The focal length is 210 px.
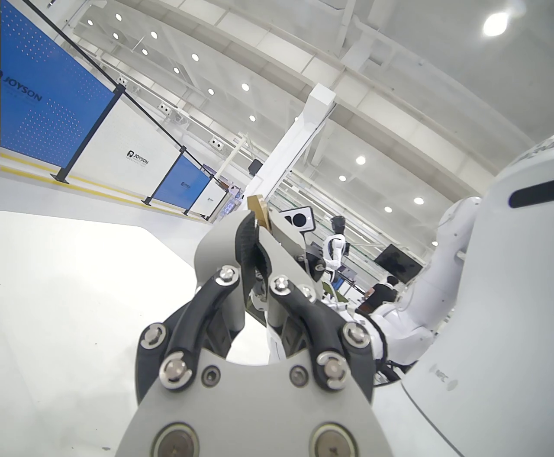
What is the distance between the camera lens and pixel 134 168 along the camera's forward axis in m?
2.848

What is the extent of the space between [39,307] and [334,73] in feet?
15.004

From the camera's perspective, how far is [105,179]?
254.6 centimetres

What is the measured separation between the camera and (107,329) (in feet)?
0.997

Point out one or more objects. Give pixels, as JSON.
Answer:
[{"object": "key", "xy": [259, 208]}]

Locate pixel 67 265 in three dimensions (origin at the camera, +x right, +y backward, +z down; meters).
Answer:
(-0.351, -0.354, 0.063)

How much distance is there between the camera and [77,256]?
1.293ft

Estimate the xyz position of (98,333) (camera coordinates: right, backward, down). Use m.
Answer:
(-0.238, -0.286, 0.149)

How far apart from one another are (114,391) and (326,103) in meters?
3.984

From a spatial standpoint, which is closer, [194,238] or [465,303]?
[465,303]

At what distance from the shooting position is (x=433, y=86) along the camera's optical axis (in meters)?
2.735

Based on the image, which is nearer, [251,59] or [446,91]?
[446,91]

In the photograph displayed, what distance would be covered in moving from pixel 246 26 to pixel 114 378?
5348 millimetres

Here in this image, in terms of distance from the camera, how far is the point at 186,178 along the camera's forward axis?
398.9 centimetres

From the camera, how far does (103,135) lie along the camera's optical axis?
2.166 metres

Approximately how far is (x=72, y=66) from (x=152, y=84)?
17.694 ft

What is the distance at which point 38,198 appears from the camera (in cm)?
147.6

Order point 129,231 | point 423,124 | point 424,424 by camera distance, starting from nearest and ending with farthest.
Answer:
point 424,424 → point 129,231 → point 423,124
